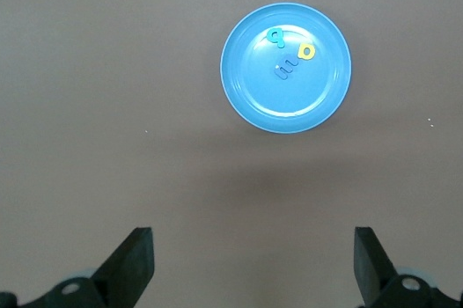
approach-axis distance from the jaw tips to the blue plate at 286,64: 38 cm
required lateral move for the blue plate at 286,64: right
